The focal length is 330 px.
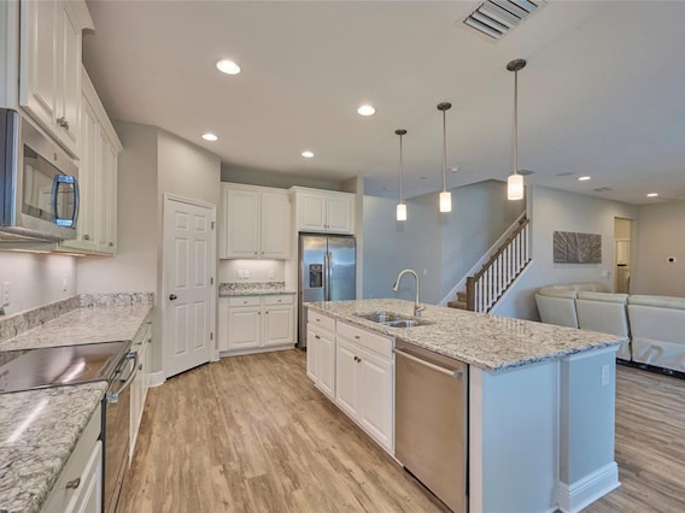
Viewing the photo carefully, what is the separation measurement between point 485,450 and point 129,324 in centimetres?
241

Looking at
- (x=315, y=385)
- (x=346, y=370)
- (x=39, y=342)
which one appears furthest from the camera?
(x=315, y=385)

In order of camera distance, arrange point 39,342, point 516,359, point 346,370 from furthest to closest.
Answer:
point 346,370 > point 39,342 > point 516,359

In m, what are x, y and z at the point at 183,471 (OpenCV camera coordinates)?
(-1.05, 1.43, 2.26)

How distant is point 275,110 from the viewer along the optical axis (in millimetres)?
3237

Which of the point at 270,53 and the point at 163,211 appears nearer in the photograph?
the point at 270,53

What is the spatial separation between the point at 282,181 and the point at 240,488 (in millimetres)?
4516

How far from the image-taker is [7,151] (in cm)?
118

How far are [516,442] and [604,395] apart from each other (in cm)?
74

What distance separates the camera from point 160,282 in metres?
3.78

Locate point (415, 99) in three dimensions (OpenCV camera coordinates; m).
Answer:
(0.66, -1.41, 2.94)

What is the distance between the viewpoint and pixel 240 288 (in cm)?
528

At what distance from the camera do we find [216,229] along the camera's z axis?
467 centimetres

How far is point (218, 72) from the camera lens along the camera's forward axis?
2.61 meters

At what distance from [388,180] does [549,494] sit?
4.90 metres

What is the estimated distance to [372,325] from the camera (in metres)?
2.44

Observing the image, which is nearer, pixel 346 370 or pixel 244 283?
pixel 346 370

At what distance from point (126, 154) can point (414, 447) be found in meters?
3.88

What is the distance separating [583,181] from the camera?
570cm

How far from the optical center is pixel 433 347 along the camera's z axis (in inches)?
72.6

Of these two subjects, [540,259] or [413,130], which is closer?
[413,130]

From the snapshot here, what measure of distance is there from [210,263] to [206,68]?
102 inches

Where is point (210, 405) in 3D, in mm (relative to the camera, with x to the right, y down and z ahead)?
(-1262, 1434, 3268)
